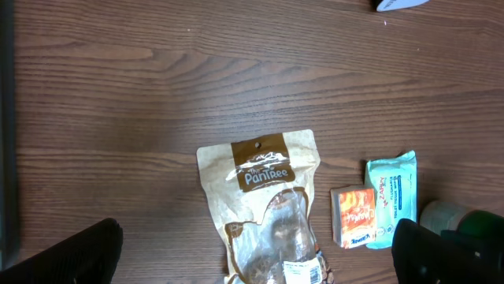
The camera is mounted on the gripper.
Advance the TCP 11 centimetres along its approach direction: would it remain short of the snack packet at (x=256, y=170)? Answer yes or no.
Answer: yes
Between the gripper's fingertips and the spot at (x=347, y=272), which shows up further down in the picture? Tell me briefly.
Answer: In the picture, the spot at (x=347, y=272) appears further down.
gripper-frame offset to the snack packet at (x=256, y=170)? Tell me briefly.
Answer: Move 0.5 centimetres right, 9.5 centimetres down and 19.2 centimetres forward.
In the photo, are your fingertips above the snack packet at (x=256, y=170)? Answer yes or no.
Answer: No.
